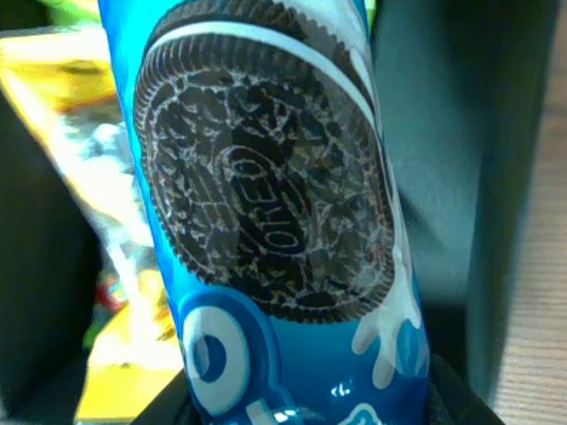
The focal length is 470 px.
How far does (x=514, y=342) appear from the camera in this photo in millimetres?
209

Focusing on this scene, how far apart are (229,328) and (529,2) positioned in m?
0.167

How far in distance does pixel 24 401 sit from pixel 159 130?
7.26 inches

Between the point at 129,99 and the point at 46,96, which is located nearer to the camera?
the point at 129,99

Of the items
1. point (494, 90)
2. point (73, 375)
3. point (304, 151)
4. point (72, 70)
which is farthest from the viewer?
point (73, 375)

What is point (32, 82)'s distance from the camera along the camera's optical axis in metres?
0.153

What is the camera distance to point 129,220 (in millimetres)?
153

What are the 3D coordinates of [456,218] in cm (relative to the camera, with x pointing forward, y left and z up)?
(19.7, -7.5, -0.3)

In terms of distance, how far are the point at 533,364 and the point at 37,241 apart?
0.232m

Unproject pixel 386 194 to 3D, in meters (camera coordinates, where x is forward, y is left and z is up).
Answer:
(0.079, -0.018, 0.003)

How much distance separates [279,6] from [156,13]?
0.019 meters

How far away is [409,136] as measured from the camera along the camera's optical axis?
0.631ft

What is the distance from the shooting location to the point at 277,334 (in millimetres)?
70

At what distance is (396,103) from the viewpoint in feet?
0.624

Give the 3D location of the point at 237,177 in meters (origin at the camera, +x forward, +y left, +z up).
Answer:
(0.070, 0.007, 0.005)

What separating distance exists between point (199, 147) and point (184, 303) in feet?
0.081

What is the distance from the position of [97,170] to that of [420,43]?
0.421ft

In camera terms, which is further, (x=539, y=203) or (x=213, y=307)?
(x=539, y=203)

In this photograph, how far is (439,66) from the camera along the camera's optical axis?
18.1 cm

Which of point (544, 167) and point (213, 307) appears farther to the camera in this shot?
point (544, 167)

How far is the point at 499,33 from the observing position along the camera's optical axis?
0.565 feet

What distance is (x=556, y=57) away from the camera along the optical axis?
17.1 centimetres

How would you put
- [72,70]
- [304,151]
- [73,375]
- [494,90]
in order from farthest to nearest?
1. [73,375]
2. [494,90]
3. [72,70]
4. [304,151]
